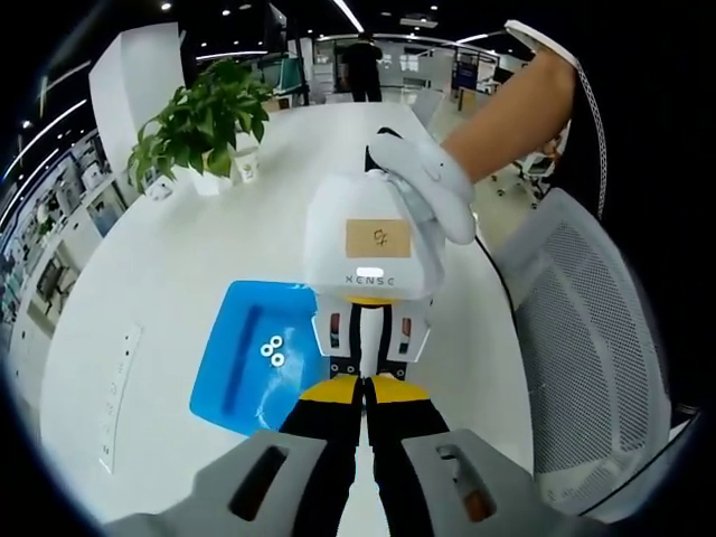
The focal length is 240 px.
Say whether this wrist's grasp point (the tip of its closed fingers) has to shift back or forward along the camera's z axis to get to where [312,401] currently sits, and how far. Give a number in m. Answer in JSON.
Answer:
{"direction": "back", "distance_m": 0.037}

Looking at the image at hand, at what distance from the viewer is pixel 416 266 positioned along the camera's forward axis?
9.2 cm

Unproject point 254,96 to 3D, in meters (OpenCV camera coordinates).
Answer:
(-0.238, -0.383, 0.376)

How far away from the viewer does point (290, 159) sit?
2.041 feet

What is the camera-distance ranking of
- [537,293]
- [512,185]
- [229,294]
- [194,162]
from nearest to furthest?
[229,294], [537,293], [194,162], [512,185]

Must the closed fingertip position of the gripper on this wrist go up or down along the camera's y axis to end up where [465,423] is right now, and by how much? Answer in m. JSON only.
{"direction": "down", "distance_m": 0.103}

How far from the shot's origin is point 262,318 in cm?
28.2

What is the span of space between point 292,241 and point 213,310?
0.17 m

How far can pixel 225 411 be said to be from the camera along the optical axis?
0.20 meters

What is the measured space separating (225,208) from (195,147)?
6.54 inches

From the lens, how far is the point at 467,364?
23.9 cm

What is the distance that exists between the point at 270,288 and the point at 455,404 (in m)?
0.24

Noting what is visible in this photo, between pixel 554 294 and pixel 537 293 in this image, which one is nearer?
pixel 554 294

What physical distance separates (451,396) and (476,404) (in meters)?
0.03

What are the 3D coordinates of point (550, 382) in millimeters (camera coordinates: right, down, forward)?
(244, 144, 207)

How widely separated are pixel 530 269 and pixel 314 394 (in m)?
0.35

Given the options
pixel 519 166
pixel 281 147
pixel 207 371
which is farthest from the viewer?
pixel 519 166

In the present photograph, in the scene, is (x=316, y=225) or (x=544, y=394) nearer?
(x=316, y=225)

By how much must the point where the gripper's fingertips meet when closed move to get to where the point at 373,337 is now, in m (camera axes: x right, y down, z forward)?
(0.009, 0.019, 0.152)

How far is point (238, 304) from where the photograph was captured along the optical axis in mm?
262

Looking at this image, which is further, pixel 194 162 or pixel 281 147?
pixel 281 147

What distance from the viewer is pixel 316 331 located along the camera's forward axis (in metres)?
0.17

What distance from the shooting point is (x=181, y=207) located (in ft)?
1.63

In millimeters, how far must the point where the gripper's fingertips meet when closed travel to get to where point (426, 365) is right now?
151

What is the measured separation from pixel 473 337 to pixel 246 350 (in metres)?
0.28

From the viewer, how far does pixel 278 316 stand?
28.4 centimetres

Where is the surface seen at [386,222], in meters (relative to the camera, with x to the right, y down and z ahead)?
(0.009, -0.019, 0.092)
